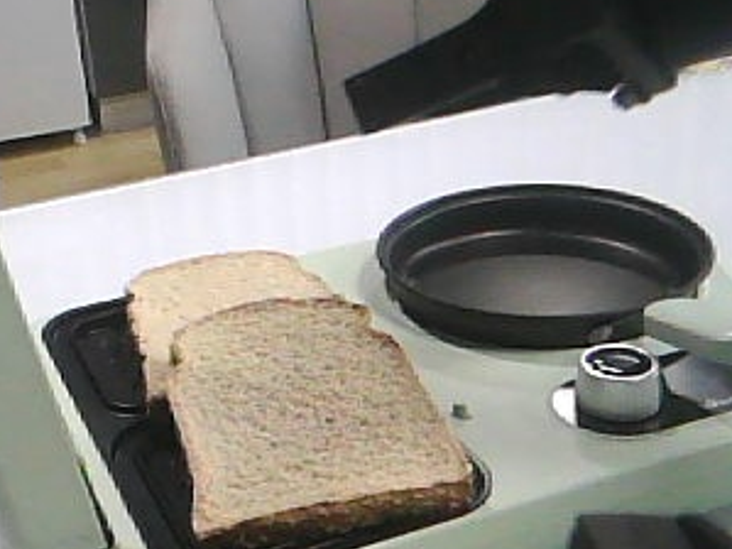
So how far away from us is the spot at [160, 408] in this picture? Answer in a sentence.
From where the picture was taken, the spot at [160, 408] is about 51.0 centimetres away.
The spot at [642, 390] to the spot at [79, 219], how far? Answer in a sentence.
Going straight from the spot at [642, 390] to the spot at [79, 219] covers 51.8 centimetres.
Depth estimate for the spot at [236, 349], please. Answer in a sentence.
The camera's distance to the spot at [236, 349] comes out to 51.4 centimetres.
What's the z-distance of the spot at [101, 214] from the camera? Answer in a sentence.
As far as I can tell, the spot at [101, 214] is 90.2 centimetres from the camera.
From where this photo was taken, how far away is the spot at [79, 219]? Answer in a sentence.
In camera coordinates, the spot at [79, 219] has a depth of 89.4 centimetres.
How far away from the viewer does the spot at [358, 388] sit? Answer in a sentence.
The camera's distance to the spot at [358, 388] comes out to 49.5 centimetres.
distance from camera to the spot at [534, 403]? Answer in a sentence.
The spot at [534, 403] is at a depth of 52.3 centimetres.
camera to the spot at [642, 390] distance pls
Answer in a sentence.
The camera sees the spot at [642, 390] at a depth of 50.2 centimetres.
